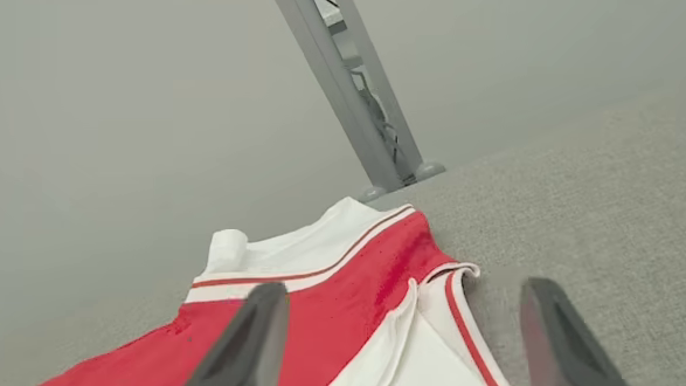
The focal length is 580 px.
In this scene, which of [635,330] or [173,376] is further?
[173,376]

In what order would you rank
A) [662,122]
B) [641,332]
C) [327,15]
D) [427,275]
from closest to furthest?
[641,332] < [427,275] < [662,122] < [327,15]

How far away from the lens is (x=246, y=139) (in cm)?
70.4

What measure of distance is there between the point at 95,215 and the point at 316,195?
28.1cm

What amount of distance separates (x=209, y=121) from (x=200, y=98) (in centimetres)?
2.8

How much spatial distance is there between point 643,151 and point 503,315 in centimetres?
14.2

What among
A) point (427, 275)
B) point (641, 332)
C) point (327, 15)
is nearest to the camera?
point (641, 332)

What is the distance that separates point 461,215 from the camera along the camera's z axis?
33.7cm

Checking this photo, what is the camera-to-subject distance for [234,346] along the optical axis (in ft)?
0.30

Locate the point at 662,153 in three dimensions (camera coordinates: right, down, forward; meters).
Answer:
(0.174, -0.021, 0.302)

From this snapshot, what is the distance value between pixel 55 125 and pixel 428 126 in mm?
435

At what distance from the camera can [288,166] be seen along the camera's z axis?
71.9cm

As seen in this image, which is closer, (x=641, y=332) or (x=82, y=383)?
(x=641, y=332)

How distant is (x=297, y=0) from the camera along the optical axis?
0.63m

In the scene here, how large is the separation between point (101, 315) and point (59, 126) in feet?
1.07

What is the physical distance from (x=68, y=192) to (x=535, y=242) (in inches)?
25.14

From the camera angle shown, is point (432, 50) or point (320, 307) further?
point (432, 50)

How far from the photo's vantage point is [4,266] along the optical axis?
2.650 feet

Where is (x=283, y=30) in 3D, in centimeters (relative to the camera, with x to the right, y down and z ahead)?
(-6.3, -17.5, 64.2)

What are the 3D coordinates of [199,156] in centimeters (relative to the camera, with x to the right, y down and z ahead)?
(-17.0, -4.4, 71.7)

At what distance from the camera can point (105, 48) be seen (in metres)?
0.66

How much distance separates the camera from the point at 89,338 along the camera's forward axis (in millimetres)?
429

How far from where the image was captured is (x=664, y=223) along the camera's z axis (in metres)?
0.25
